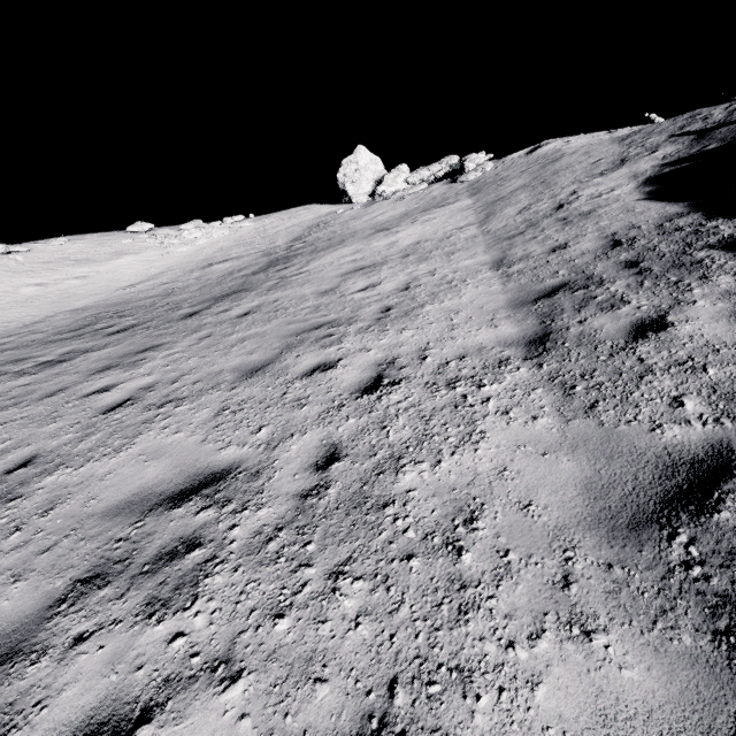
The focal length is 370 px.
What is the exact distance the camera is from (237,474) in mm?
3646

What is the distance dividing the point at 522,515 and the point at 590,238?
23.8ft

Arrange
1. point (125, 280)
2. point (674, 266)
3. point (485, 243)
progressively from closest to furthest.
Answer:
point (674, 266) → point (485, 243) → point (125, 280)

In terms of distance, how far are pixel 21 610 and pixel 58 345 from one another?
9704mm

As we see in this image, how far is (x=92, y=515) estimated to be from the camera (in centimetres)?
352

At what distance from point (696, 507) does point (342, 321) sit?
5.68m

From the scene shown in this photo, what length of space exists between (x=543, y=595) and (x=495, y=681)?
0.56 metres

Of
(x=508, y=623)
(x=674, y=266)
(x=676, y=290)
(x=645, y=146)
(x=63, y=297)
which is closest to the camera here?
(x=508, y=623)

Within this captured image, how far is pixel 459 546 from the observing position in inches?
99.2

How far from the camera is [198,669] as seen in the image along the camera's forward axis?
6.93 ft

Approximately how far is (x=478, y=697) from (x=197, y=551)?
2193 millimetres

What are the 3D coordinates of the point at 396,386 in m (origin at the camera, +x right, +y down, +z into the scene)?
(0.35, 0.23, 4.52)

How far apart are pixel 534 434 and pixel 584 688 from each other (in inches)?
75.3

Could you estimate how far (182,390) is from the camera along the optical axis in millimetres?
5715

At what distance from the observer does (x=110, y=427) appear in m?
5.08

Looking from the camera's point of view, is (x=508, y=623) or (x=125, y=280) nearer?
(x=508, y=623)

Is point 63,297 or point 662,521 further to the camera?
point 63,297

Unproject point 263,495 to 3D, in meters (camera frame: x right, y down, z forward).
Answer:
(-0.94, 1.15, 3.32)

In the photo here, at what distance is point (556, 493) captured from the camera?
2.75 meters

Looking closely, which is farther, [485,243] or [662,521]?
[485,243]

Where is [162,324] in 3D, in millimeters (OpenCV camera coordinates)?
(-5609, -1178, 10055)

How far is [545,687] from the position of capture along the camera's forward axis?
1767mm

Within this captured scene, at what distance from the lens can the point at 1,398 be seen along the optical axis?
278 inches
